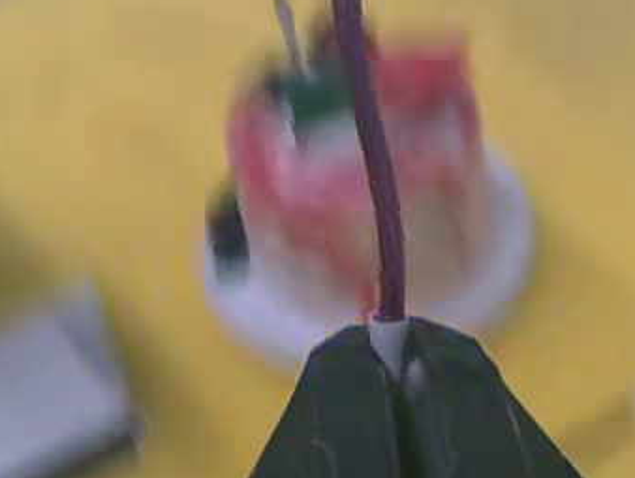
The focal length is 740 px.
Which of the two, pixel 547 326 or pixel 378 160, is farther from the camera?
pixel 547 326

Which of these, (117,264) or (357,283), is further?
(117,264)

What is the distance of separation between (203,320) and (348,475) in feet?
0.668

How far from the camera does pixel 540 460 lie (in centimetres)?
6.8

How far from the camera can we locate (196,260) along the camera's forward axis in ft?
0.927

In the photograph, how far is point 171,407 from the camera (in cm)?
24.6

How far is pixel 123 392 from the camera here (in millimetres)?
250

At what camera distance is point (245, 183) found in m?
0.237

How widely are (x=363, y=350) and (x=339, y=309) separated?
159 mm

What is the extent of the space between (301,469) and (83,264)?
0.241m

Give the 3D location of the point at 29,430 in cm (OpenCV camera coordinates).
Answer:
(-9.6, 6.4, 24.3)

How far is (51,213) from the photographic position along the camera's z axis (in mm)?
311

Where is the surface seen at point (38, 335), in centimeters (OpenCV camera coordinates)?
(-10.1, 3.5, 26.4)

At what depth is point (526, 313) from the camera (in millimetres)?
246

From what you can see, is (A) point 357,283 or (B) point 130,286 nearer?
(A) point 357,283

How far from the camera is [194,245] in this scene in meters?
0.287

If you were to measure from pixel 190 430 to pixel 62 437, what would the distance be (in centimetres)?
4.3

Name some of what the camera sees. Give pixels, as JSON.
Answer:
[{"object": "dark reddish candle", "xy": [361, 83]}]
